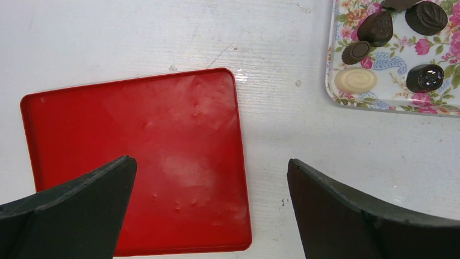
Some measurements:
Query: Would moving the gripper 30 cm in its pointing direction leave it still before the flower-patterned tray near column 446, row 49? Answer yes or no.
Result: no
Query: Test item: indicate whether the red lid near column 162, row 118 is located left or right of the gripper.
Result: left
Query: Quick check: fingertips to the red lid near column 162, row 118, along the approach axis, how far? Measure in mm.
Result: 117 mm
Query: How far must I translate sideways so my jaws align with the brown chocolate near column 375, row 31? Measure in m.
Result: right by 0.153 m
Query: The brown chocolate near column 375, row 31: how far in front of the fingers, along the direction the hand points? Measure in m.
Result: 0.151 m
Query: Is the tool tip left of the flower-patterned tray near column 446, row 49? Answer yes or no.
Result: yes
